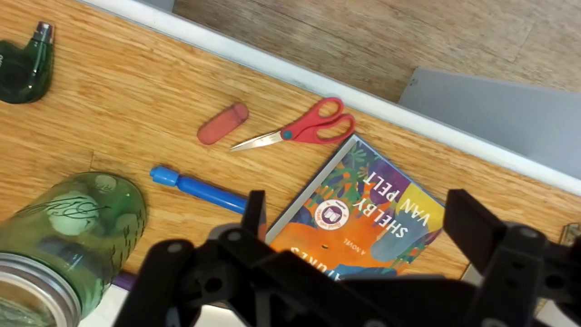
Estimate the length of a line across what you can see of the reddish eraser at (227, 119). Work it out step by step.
Real size ≈ 5.9 cm
Edges: (199, 140), (246, 107)
Size in the image = √((246 − 199)² + (140 − 107)²) = 57 px
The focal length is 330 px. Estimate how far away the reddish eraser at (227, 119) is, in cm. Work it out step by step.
Distance = focal length × real size / size in the image = 330 × 5.9 / 57 = 34.2 cm
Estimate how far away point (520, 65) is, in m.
1.123
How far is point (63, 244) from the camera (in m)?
0.257
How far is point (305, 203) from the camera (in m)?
0.352
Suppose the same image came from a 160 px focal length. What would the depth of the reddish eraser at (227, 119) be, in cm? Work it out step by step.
Distance = focal length × real size / size in the image = 160 × 5.9 / 57 = 16.6 cm
